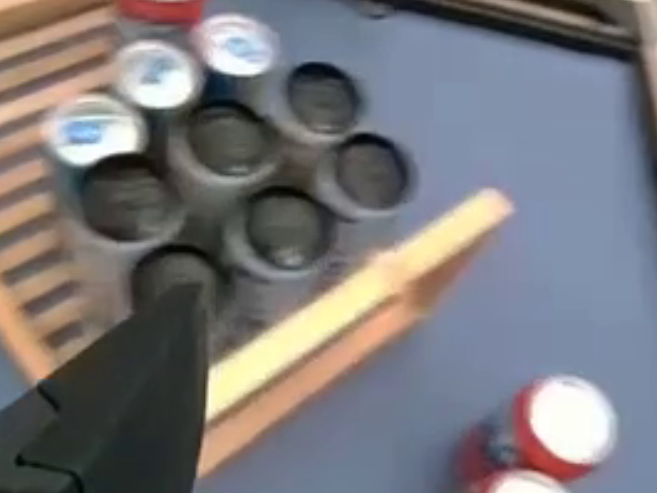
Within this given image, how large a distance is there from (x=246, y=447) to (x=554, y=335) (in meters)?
0.265

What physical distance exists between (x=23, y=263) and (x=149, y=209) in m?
0.169

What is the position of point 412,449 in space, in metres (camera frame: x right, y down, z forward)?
(0.061, 0.143, 0.567)

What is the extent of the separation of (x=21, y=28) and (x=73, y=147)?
0.803 feet

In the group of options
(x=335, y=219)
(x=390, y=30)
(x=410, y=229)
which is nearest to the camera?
(x=335, y=219)

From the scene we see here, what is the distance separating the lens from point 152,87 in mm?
490

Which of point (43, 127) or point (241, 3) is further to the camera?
point (241, 3)

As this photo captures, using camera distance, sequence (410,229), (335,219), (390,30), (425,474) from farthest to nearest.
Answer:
(390,30), (410,229), (425,474), (335,219)

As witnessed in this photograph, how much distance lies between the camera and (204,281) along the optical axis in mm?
424

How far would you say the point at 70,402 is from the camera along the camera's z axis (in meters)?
0.070

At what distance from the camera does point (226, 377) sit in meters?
0.375

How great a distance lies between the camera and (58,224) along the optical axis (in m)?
0.587

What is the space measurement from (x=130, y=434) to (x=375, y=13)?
756mm

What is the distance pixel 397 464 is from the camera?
1.835 ft

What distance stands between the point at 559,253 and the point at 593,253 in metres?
0.036

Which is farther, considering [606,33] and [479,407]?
[606,33]

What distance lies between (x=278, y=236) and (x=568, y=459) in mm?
208

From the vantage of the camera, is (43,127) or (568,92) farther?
(568,92)

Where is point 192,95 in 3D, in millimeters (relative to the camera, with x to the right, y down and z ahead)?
(-81, -92, 492)

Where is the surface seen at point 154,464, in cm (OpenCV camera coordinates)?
(-1.6, 2.0, 7.6)

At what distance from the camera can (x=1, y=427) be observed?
0.066 meters

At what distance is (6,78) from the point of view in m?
0.630

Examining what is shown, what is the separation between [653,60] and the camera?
82.2cm
